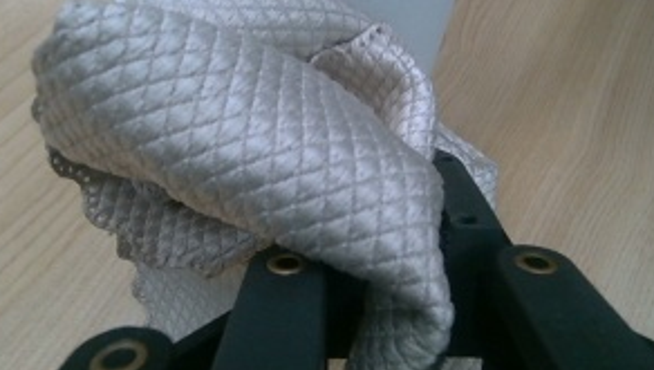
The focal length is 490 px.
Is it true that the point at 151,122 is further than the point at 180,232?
No

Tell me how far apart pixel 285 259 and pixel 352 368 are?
0.83 inches

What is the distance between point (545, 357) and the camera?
2.17 inches

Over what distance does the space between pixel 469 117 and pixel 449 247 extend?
0.114 metres

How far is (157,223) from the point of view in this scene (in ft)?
0.289

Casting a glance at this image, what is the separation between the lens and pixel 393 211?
0.234 feet

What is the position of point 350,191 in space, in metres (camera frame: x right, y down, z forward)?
(0.003, 0.001, 0.070)

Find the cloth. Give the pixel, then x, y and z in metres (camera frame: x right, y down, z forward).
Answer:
[251,146], at (-0.010, -0.005, 0.068)

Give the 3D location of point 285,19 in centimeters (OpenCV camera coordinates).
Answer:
(-0.7, -2.9, 8.2)

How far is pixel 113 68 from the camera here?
0.215 feet

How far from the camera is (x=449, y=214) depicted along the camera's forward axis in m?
0.082

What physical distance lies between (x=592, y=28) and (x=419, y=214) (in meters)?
0.184

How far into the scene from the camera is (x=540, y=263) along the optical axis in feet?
0.242

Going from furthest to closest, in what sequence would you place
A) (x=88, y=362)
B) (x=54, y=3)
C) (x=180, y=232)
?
(x=54, y=3) > (x=180, y=232) > (x=88, y=362)

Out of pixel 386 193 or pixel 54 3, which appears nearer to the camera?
pixel 386 193

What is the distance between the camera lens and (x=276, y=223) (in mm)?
70

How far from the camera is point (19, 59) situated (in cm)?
18.2

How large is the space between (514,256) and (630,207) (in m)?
0.121
